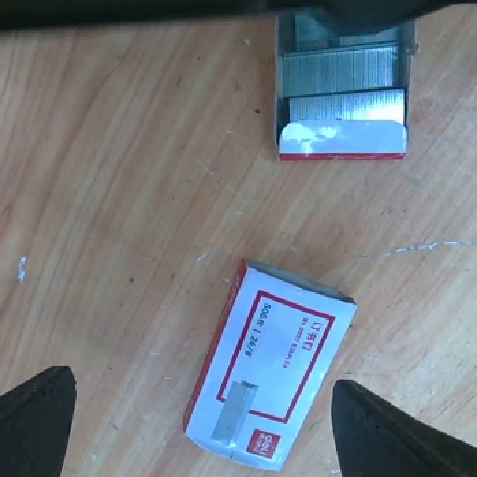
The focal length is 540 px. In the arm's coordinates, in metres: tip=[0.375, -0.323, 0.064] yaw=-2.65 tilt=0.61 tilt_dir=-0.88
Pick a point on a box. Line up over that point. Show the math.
Box: pixel (283, 325)
Going straight down, the gripper lands at: (215, 344)
Gap right in the image ≈ 0.023 m
Gap up in the image ≈ 0.009 m
Image right, in the arm's axes = (cos(yaw), sin(yaw)) = (cos(-2.65), sin(-2.65)) = (-0.882, -0.472)
Image up, in the arm's axes = (-sin(yaw), cos(yaw)) = (0.472, -0.882)
Move = gap right × image right + gap up × image up = 0.023 × (-0.882, -0.472) + 0.009 × (0.472, -0.882) = (-0.016, -0.019) m
New position = tip + move = (0.375, -0.323) + (-0.016, -0.019) = (0.359, -0.342) m
Distance to move = √((-0.016)² + (-0.019)²) = 0.025 m
Already lined up (within 0.02 m)? 0.025 ≥ 0.02, so no
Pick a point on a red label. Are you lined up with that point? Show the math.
Red label: pixel (263, 446)
Going straight down, the gripper lands at: (215, 344)
Gap right in the image ≈ 0.019 m
Gap up in the image ≈ -0.037 m
Image right, in the arm's axes = (cos(yaw), sin(yaw)) = (cos(-2.65), sin(-2.65)) = (-0.882, -0.472)
Image up, in the arm's axes = (-sin(yaw), cos(yaw)) = (0.472, -0.882)
Move = gap right × image right + gap up × image up = 0.019 × (-0.882, -0.472) + (-0.037) × (0.472, -0.882) = (-0.034, 0.024) m
New position = tip + move = (0.375, -0.323) + (-0.034, 0.024) = (0.341, -0.299) m
Distance to move = √((-0.034)² + 0.024²) = 0.042 m
Lined up (within 0.02 m)? 0.042 ≥ 0.02, so no
